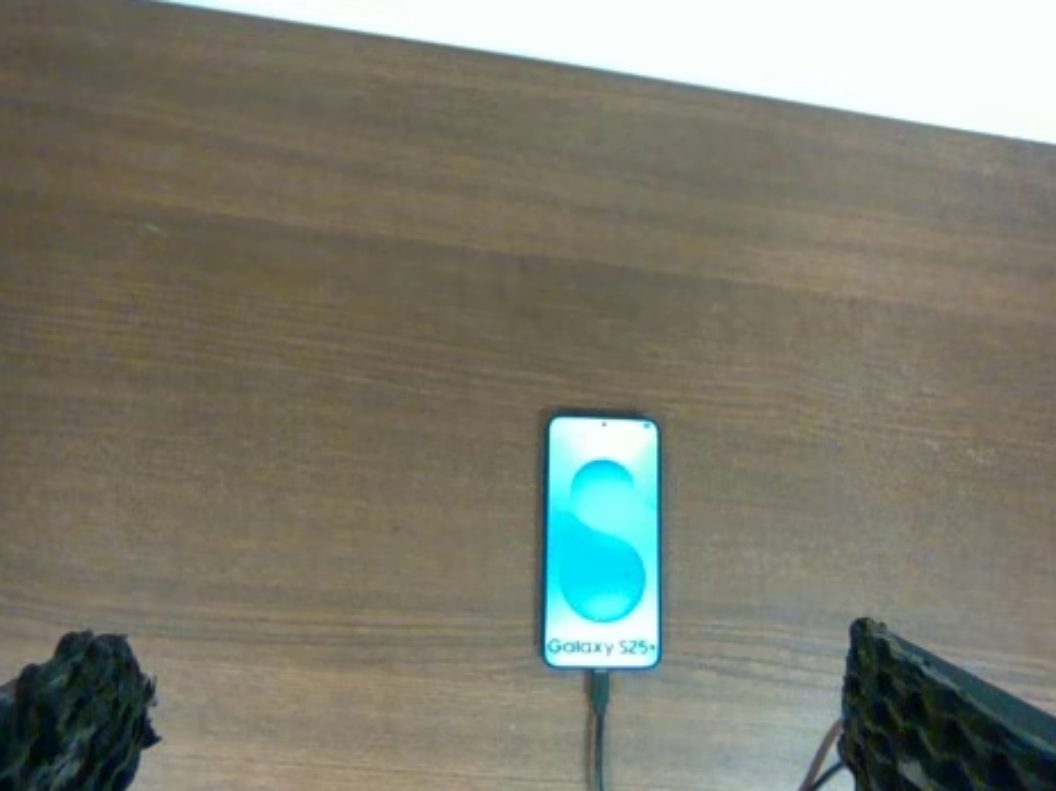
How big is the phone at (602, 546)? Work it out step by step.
Real size ≈ 16.1 cm
Opposite edges: (602, 413), (602, 669)
Size in pixels = 669 − 413 = 256 px
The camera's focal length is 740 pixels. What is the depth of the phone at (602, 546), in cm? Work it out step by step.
Distance = focal length × real size / size in pixels = 740 × 16.1 / 256 = 46.5 cm
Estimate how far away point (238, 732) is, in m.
0.435
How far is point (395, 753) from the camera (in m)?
0.444
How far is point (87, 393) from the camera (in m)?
0.457
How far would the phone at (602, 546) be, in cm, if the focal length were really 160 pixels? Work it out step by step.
Distance = focal length × real size / size in pixels = 160 × 16.1 / 256 = 10.1 cm
